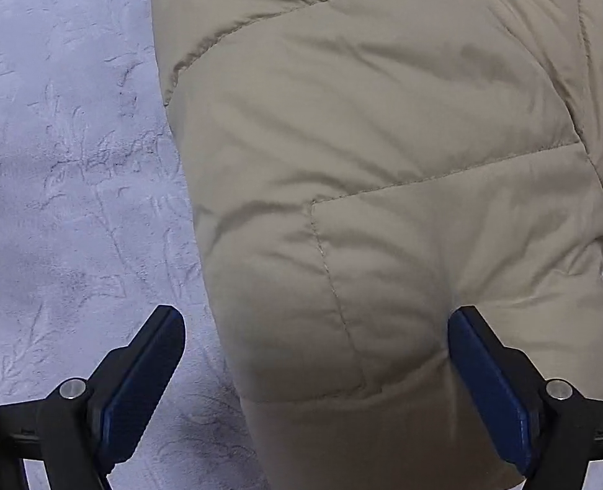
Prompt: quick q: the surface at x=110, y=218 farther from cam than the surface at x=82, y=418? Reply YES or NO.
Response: YES.

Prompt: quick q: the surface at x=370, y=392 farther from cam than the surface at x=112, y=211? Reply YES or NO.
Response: NO.

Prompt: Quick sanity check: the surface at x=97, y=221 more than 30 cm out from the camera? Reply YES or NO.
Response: NO.

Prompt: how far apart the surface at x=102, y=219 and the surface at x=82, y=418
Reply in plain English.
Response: Looks like 14.4 cm.

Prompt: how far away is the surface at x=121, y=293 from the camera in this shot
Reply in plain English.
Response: That's 18.3 cm.

